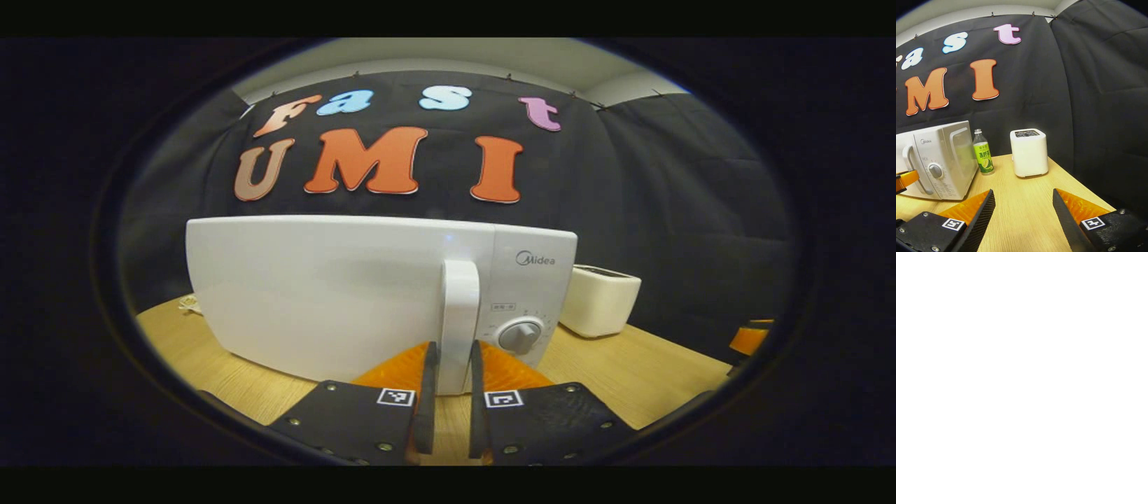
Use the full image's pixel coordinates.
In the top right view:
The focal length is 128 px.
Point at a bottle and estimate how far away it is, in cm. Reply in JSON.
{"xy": [982, 157], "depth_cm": 50.2}
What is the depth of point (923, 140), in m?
0.257
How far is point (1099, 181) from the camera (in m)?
0.638
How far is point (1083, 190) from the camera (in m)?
0.311
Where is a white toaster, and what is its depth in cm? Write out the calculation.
Pixel: (1028, 152)
Endpoints: (1012, 154), (1046, 151)
Size in the image = sqrt((1046 - 1012)^2 + (154 - 151)^2) = 34 px
Real size: about 12.0 cm
Depth = focal length * real size / size in the image = 128 * 12.0 / 34 = 45.2 cm
